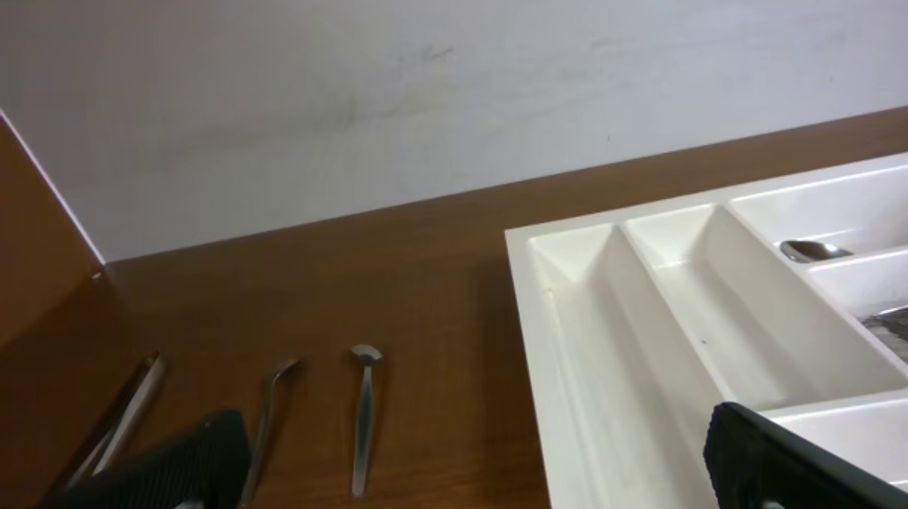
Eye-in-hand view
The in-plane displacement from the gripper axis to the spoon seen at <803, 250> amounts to 25.7 centimetres to the right and 9.0 centimetres down.
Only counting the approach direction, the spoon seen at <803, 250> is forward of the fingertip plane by 27.8 centimetres.
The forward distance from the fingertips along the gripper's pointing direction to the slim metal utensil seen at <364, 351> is 24.9 centimetres.
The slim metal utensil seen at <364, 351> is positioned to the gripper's left.
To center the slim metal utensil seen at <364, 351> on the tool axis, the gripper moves 9.4 centimetres to the left and 16.6 centimetres down.
